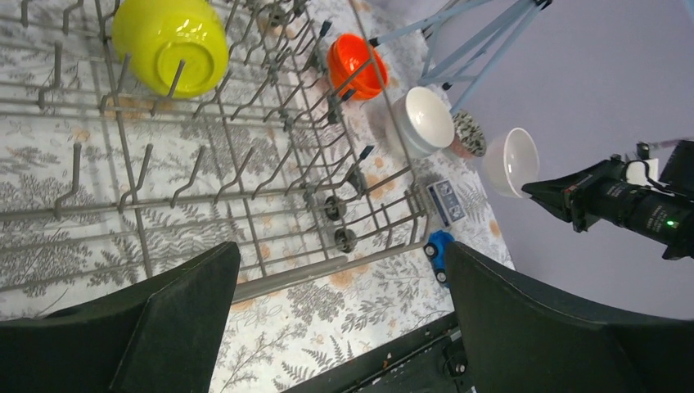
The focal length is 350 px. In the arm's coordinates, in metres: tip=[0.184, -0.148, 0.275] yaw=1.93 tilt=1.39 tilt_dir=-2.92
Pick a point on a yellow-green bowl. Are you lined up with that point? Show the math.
Yellow-green bowl: at (167, 30)
Going straight down, the gripper lands at: (175, 319)
Offset right in the image ≈ -0.086 m
Offset up in the image ≈ 0.236 m
Image right, in the arm's axes = (cos(yaw), sin(yaw)) = (cos(1.93), sin(1.93)) = (-0.352, 0.936)
Image up, in the arm's axes = (-sin(yaw), cos(yaw)) = (-0.936, -0.352)
Move = offset right * image right + offset up * image up = -0.086 * (-0.352, 0.936) + 0.236 * (-0.936, -0.352) = (-0.191, -0.164) m
Goal = tip + move = (0.184, -0.148) + (-0.191, -0.164) = (-0.007, -0.312) m
Distance to move = sqrt((-0.191)^2 + (-0.164)^2) = 0.252 m
Lined up (within 0.02 m)? 0.252 >= 0.02, so no
